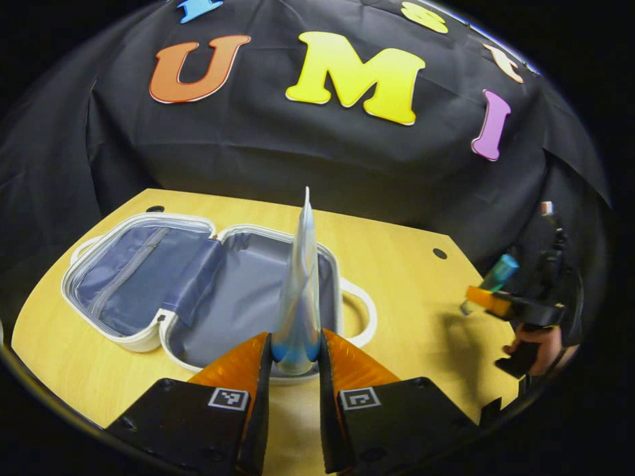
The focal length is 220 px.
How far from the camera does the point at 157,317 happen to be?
176mm

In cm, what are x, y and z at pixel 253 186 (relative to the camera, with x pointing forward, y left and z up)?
(57.8, 18.0, 16.8)

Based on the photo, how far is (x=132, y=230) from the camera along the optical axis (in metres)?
0.300

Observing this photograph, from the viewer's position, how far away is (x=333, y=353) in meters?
0.105

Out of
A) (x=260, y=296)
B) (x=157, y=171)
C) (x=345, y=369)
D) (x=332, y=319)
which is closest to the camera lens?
(x=345, y=369)

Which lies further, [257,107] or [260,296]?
[257,107]

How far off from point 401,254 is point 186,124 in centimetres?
71.1

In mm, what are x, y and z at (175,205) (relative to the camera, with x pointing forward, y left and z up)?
(507, 399, 108)

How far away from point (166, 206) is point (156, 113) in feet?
1.091

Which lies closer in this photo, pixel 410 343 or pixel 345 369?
pixel 345 369

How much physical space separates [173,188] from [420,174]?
76.0 cm

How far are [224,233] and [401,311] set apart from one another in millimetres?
361

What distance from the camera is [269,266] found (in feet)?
1.235

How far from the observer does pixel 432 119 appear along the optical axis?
460 mm

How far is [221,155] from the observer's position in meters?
0.508

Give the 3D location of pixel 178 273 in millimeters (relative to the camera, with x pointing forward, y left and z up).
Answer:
(264, 203, -59)

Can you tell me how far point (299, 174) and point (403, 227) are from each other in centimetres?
38.8

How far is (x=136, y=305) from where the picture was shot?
188 mm

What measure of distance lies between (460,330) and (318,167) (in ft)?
1.856

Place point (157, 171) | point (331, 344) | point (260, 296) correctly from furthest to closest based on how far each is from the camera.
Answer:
1. point (157, 171)
2. point (260, 296)
3. point (331, 344)

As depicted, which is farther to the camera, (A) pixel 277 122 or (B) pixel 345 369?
(A) pixel 277 122

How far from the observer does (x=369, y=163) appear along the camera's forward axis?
548 mm

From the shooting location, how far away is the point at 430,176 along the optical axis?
0.571 m
